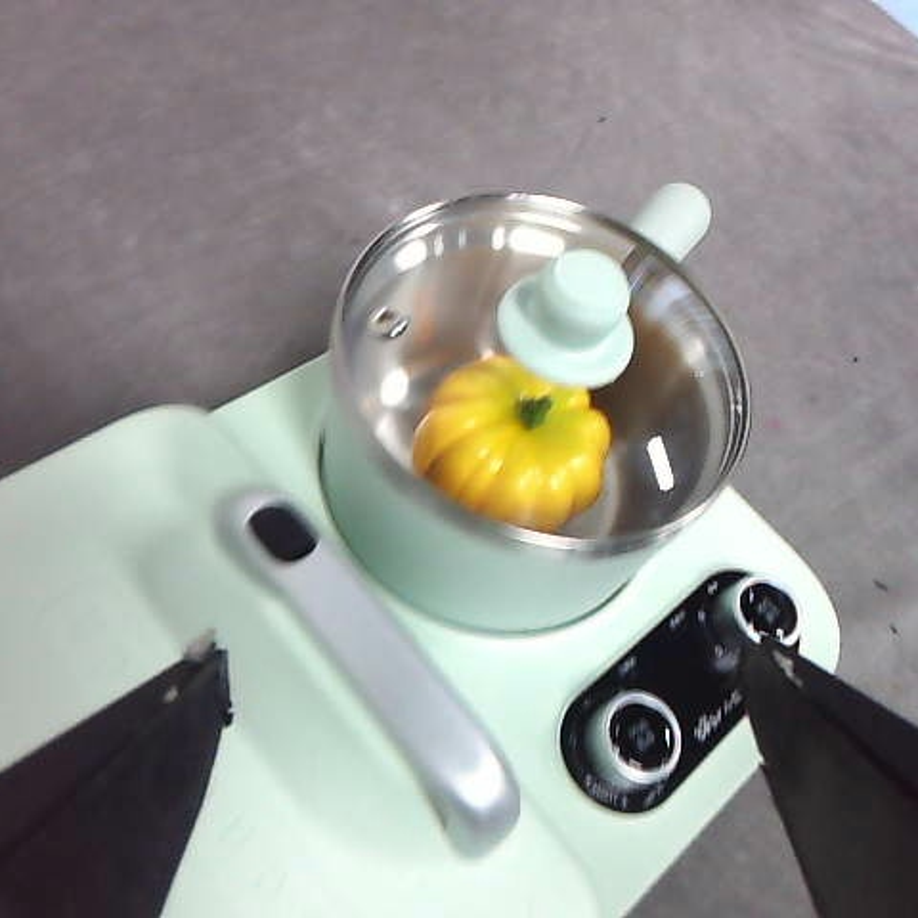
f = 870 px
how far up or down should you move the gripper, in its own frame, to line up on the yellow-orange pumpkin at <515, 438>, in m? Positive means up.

-0.036

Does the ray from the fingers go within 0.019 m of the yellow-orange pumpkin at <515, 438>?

No

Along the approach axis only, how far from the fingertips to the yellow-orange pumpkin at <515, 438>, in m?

0.203

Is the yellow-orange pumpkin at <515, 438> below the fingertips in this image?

No

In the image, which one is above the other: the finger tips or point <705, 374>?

Point <705, 374>

